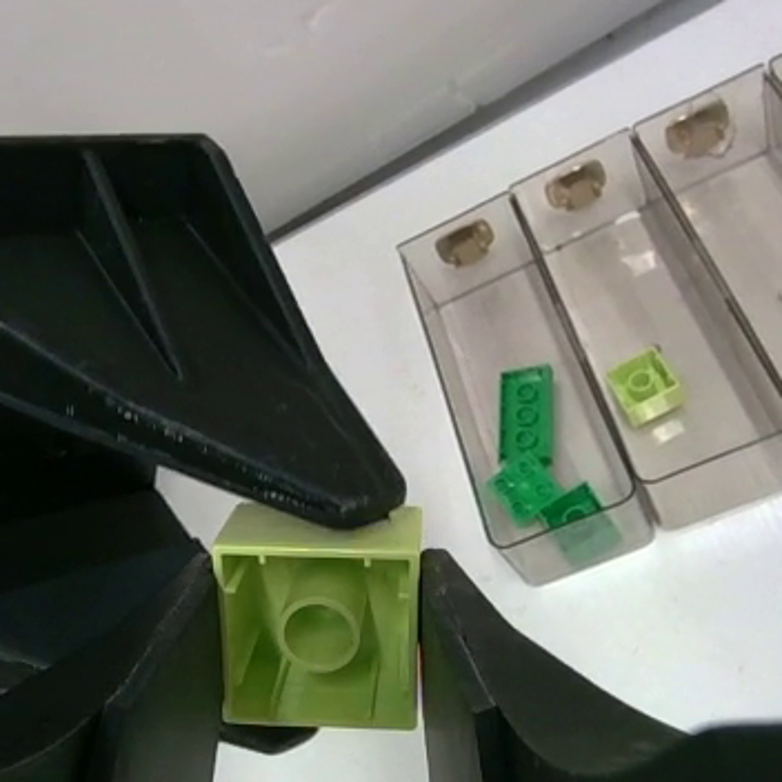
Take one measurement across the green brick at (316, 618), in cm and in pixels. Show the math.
Real size ≈ 3.1 cm
Edges: (315, 724), (317, 526)
Apparent size = √((317 − 315)² + (724 − 526)²) = 198 px
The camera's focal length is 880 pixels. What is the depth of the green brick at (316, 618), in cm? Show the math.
Depth = focal length × real size ÷ apparent size = 880 × 3.1 ÷ 198 = 13.8 cm
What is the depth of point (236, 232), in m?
0.156
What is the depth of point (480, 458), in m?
0.538
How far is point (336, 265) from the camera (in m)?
0.682
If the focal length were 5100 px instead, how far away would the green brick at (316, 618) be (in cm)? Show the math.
Depth = focal length × real size ÷ apparent size = 5100 × 3.1 ÷ 198 = 79.8 cm
